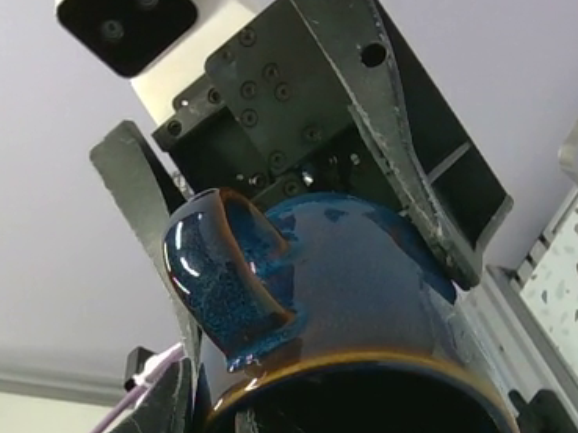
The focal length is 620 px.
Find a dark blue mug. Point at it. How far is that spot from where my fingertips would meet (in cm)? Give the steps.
Where the fingertips would meet: pixel (213, 371), depth ≈ 14.9 cm
Dark blue mug: pixel (320, 298), depth ≈ 11.5 cm
Forward = object depth − fingertip depth = 11.5 − 14.9 = -3.4 cm
Right of the fingertips ≈ 2.0 cm
Down from the fingertips ≈ -1.7 cm
Distance = √(forward² + right² + down²) = √((-3.4)² + 2.0² + (-1.7)²) = 4.3 cm
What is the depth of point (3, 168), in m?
0.672
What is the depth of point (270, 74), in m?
0.215
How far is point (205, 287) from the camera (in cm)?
10.9
